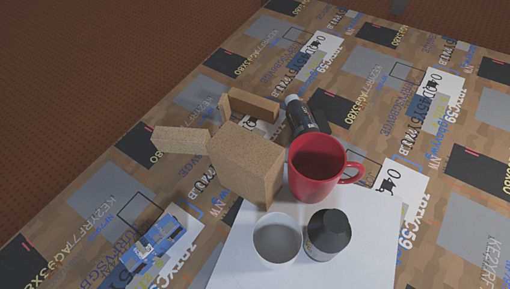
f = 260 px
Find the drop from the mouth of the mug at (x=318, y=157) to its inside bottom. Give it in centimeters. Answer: Roughly 9.9 cm
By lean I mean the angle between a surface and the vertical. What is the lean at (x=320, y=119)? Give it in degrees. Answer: Roughly 90°
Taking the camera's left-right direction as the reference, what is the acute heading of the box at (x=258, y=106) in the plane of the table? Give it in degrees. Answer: Roughly 28°
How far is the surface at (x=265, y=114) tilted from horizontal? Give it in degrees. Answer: Roughly 90°
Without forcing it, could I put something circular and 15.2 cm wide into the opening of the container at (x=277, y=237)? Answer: No
